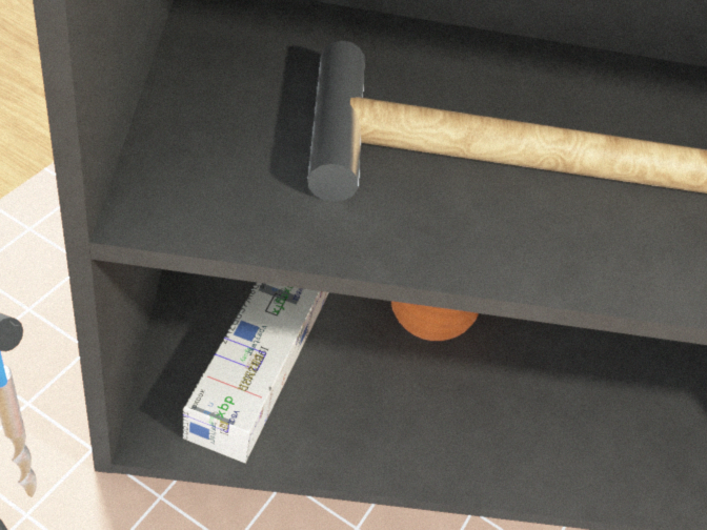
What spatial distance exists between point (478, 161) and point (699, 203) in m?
0.133

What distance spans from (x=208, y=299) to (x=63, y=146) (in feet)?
1.057

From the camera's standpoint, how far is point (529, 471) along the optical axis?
2.074 feet

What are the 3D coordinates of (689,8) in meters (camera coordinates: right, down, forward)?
(0.224, -0.171, 0.583)

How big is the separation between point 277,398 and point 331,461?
0.063 meters

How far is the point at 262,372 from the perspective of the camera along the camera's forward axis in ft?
1.979

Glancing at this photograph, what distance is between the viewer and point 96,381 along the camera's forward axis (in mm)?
511

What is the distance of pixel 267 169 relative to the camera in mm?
476

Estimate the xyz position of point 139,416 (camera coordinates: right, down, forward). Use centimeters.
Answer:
(-15.0, 10.6, 61.2)

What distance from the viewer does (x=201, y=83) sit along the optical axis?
51.6cm

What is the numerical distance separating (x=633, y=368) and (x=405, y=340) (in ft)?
0.620

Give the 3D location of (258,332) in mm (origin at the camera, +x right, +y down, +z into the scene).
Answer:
(-68, 48, 625)

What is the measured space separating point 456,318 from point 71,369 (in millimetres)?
287

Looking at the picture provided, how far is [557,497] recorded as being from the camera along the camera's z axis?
622mm

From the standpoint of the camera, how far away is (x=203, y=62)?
0.530 m

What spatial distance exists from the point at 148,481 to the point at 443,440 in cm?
21.0

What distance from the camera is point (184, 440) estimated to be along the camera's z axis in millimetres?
606

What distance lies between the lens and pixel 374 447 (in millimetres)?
625
